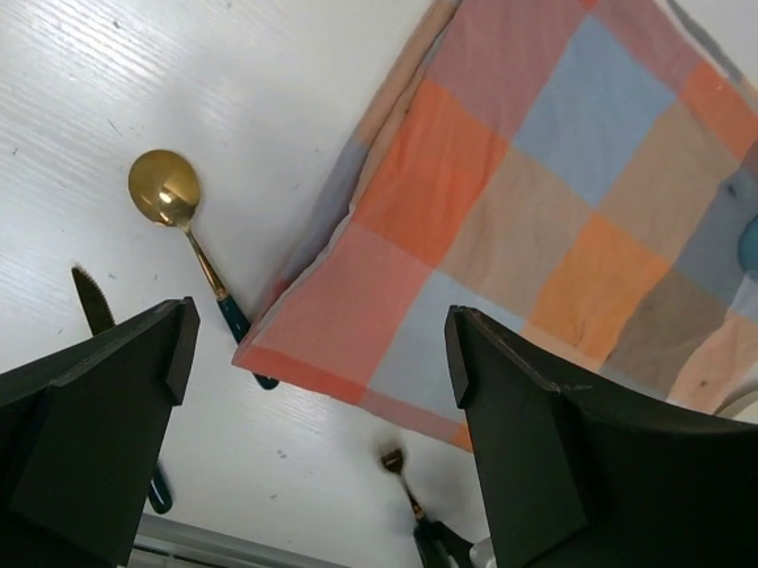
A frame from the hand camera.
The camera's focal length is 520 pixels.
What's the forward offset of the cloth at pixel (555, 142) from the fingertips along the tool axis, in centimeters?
Around 22.6 cm forward.
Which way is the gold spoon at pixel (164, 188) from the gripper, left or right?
Left, that's it.
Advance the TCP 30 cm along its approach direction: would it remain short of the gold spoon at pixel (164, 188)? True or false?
false
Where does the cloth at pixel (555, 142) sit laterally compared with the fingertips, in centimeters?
About 16.5 cm to the right.
